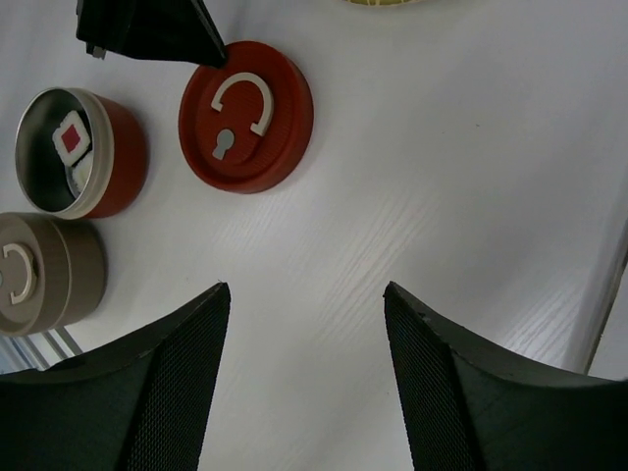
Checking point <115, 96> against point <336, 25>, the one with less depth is point <336, 25>.
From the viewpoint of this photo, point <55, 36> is 406 mm away.
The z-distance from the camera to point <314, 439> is 294 mm.
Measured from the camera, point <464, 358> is 79 mm away.
